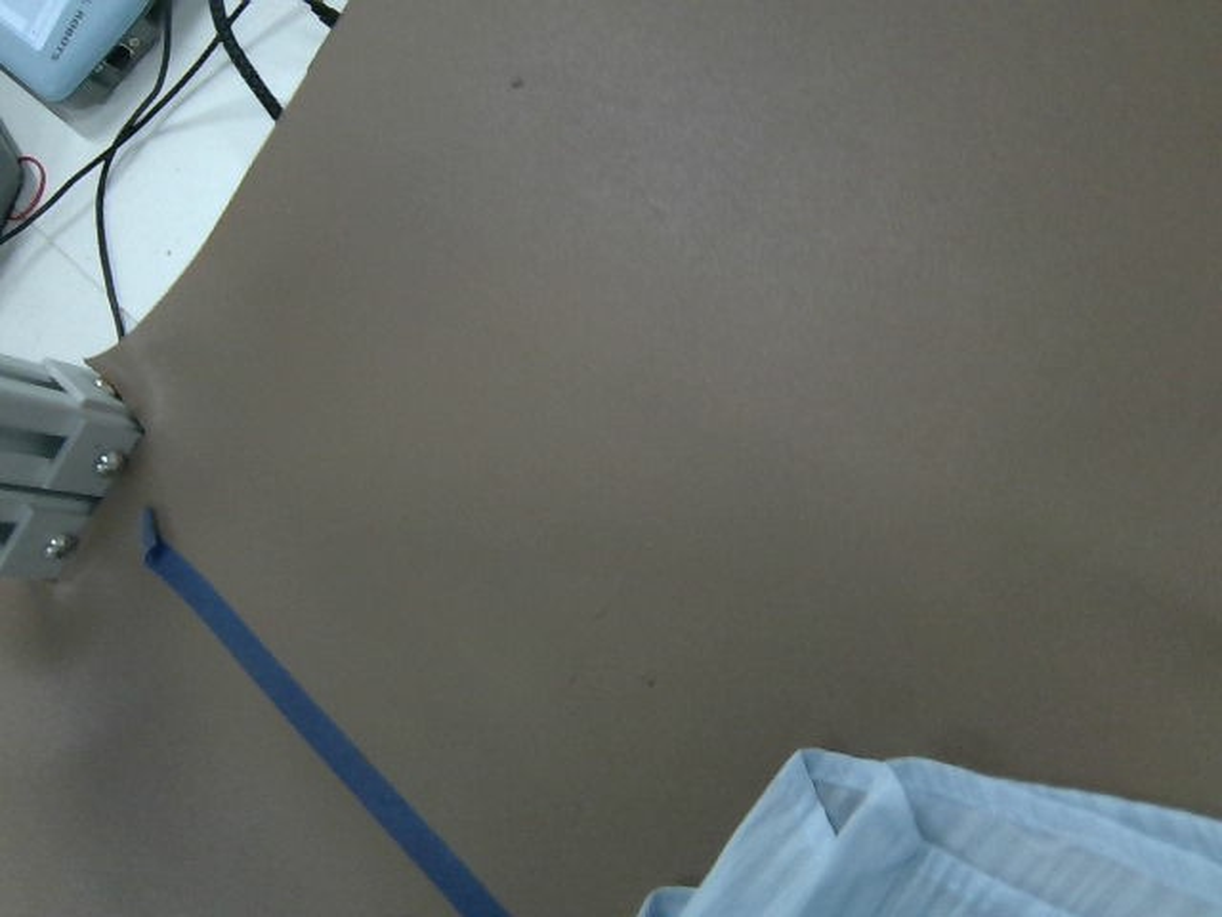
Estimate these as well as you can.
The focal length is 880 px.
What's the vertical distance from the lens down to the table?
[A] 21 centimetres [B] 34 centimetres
[A] 21 centimetres
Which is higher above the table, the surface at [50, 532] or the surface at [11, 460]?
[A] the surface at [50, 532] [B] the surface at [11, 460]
[B] the surface at [11, 460]
